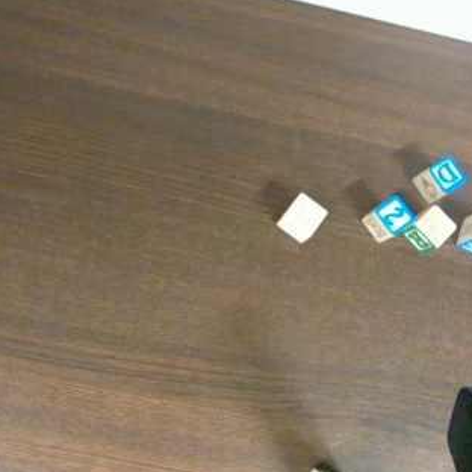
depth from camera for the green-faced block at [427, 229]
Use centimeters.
45.5 cm

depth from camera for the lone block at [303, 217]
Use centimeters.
44.4 cm

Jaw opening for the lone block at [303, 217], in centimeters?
3.3 cm

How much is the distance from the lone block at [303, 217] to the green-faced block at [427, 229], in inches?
4.7 in

